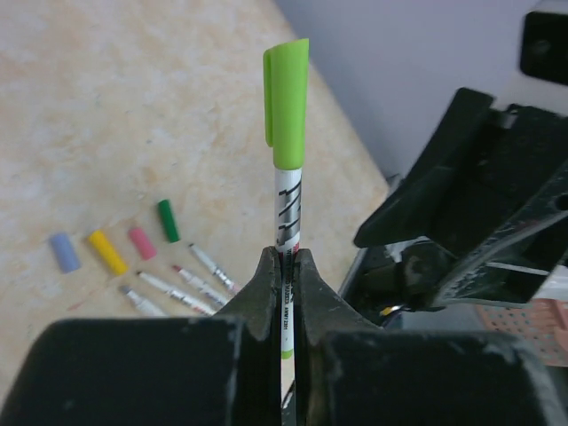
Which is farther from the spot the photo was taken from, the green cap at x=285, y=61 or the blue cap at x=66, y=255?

The blue cap

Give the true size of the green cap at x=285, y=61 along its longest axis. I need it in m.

0.04 metres

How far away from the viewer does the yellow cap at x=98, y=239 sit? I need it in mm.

285 millimetres

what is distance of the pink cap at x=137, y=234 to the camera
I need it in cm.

31 centimetres

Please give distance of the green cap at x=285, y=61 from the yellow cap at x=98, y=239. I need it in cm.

25 centimetres

